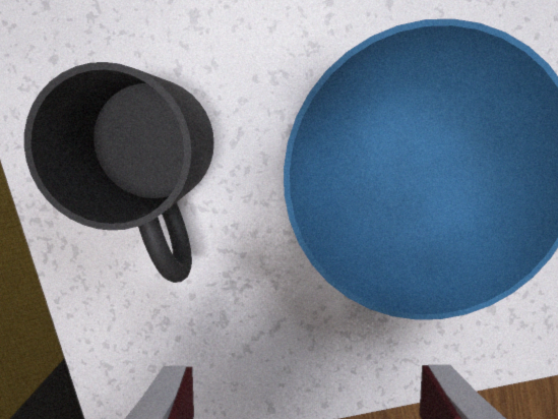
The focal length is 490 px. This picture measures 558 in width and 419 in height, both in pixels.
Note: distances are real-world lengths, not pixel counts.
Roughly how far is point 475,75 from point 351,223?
0.10 metres

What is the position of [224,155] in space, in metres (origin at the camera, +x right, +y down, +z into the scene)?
(-0.031, -0.031, 0.282)

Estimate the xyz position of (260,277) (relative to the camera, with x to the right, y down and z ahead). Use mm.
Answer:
(-11, 40, 295)

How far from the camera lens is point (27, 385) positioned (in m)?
1.26

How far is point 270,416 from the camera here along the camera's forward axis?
0.31m

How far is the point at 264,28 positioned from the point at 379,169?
100mm

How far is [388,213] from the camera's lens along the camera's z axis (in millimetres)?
284

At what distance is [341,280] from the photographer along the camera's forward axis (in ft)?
0.82

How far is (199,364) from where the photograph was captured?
0.30 metres

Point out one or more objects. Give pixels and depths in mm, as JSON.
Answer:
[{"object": "bowl", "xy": [434, 169], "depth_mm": 280}, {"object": "mug", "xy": [121, 154], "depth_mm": 278}]

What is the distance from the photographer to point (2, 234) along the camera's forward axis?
119.0 cm

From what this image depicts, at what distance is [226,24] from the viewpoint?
270mm

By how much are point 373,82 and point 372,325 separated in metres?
0.14

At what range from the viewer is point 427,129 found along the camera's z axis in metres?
0.28

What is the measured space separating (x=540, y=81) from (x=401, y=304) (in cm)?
12.7
